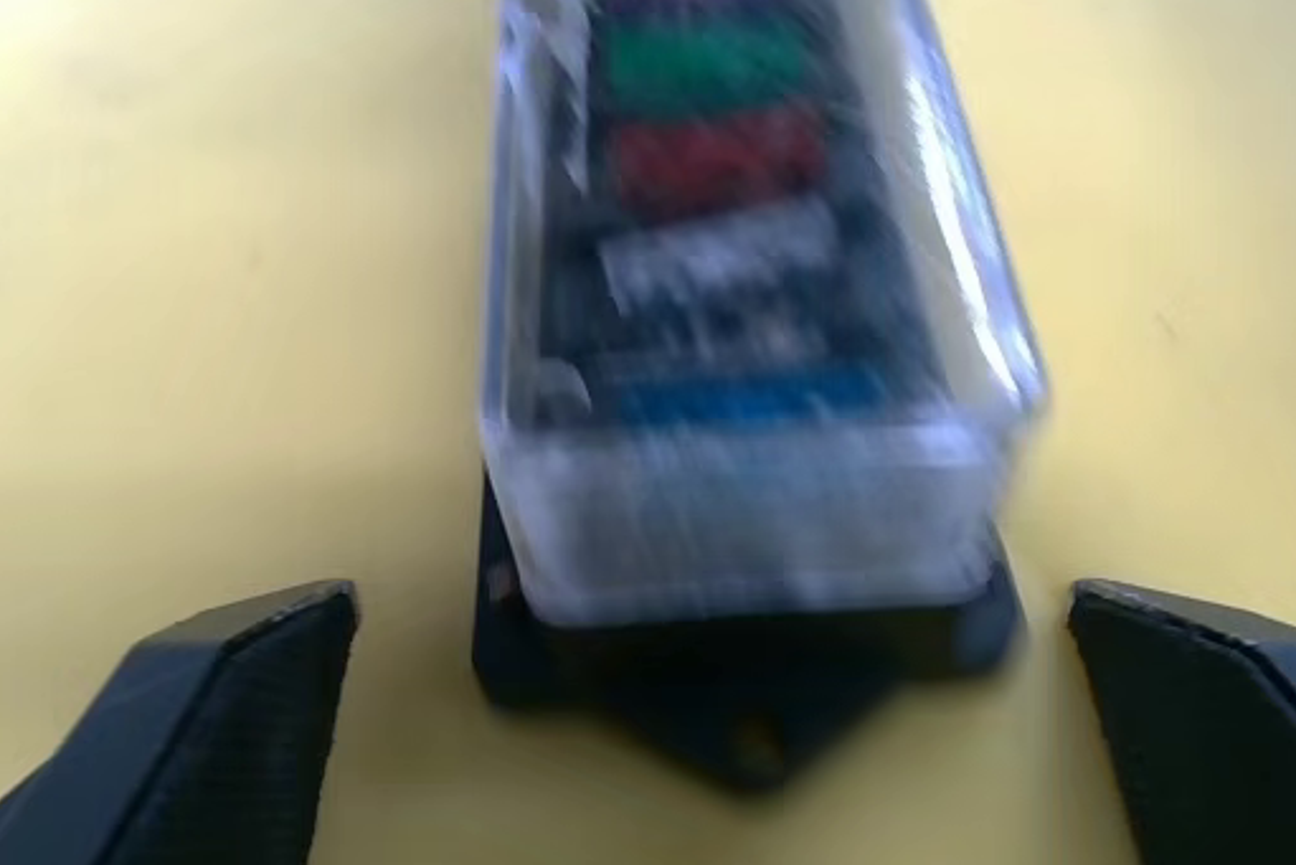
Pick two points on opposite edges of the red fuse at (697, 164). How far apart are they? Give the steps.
Real size ≈ 1.9 cm
Opposite edges: (612, 175), (822, 150)
Size in the image = sqrt((822 - 612)^2 + (175 - 150)^2) = 211 px
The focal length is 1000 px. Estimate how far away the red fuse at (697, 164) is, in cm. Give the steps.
Depth = focal length * real size / size in the image = 1000 * 1.9 / 211 = 9.0 cm
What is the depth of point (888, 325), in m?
0.076
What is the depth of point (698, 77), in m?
0.095
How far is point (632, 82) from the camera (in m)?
0.095
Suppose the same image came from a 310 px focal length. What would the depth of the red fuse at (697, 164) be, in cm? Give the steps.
Depth = focal length * real size / size in the image = 310 * 1.9 / 211 = 2.8 cm
